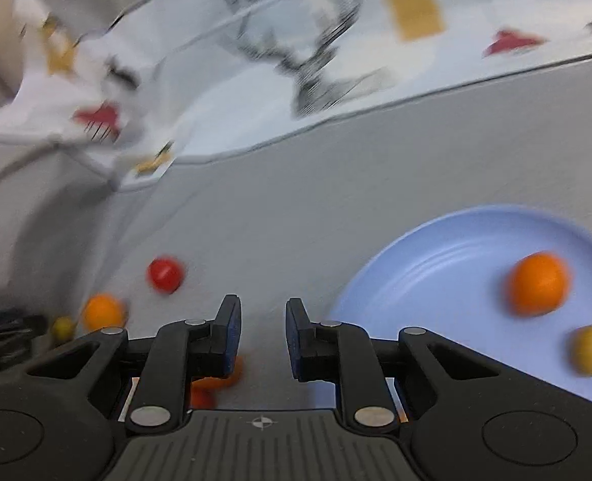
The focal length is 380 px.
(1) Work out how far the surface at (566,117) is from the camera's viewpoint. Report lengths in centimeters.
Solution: 26.2 cm
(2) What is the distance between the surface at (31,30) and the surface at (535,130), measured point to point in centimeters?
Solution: 56.2 cm
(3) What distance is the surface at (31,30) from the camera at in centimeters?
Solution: 33.1 cm
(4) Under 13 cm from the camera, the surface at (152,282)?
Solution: no
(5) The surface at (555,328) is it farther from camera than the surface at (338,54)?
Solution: no
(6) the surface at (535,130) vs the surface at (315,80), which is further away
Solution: the surface at (315,80)
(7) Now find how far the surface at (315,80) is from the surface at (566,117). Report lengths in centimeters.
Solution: 29.8 cm
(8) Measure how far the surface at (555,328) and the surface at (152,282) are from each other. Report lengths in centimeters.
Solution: 31.1 cm
